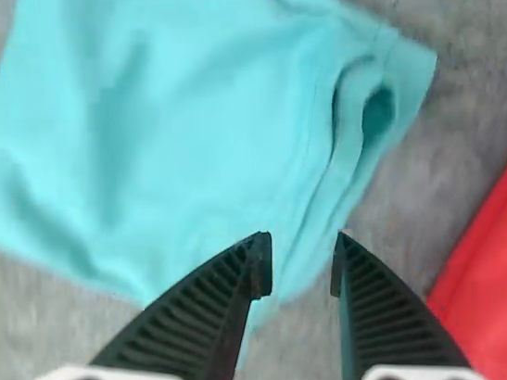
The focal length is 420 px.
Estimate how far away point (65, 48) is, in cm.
19.0
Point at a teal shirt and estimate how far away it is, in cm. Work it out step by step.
Position in the image: (164, 112)
Endpoints: (2, 55), (361, 196)
Size in pixels = sqrt((361 - 2)^2 + (196 - 55)^2) = 386 px
Actual size: about 17.9 cm
Depth = focal length * actual size / size in pixels = 420 * 17.9 / 386 = 19.5 cm
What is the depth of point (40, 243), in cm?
20.7
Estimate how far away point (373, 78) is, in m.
0.189
